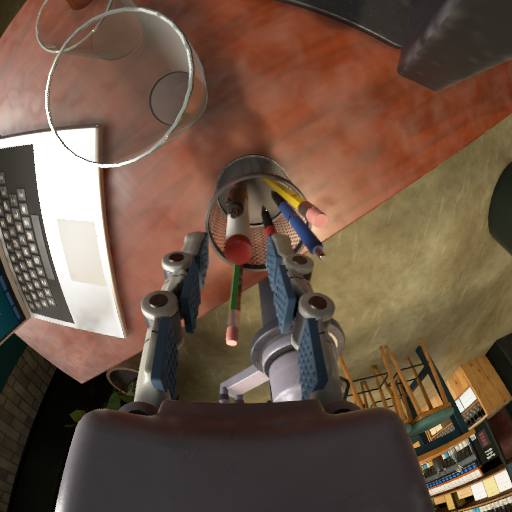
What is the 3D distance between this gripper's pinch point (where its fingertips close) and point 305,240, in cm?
5.3

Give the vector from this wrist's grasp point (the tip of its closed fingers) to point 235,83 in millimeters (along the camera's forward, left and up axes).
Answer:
(72, 10, 177)

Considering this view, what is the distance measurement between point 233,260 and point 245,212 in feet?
0.169

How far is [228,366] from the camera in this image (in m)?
1.886

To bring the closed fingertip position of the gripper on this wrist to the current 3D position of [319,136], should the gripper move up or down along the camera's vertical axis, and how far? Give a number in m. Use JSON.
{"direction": "up", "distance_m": 0.133}

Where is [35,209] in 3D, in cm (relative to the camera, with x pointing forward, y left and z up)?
(24.2, 29.2, 6.2)

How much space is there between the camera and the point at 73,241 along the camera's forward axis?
0.891 feet

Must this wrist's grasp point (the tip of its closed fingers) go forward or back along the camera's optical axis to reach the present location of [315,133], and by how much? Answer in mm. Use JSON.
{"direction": "forward", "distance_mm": 103}

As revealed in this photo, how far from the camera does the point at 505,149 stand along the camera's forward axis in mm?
1026

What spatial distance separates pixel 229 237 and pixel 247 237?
1.1cm

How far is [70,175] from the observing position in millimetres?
228

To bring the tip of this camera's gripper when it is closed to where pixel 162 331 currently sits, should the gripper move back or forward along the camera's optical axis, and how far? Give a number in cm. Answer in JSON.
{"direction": "back", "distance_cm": 5.9}

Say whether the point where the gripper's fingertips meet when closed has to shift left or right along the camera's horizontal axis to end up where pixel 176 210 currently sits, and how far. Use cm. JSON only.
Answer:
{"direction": "left", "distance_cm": 8.2}

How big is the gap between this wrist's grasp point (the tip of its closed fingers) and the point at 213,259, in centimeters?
18.3

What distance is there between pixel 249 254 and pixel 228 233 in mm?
21

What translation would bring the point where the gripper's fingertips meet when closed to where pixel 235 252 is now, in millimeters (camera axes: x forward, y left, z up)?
(13, 2, 7)

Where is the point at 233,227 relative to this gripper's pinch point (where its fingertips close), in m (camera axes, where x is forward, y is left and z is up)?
(0.025, 0.005, 0.024)

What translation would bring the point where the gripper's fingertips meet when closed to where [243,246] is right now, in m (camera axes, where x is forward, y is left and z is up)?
(0.011, -0.003, 0.011)

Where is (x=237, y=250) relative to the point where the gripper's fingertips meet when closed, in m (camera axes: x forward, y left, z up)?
(0.012, 0.001, 0.008)

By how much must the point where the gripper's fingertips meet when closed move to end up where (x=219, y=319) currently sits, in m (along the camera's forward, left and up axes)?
(1.458, 0.227, -0.407)
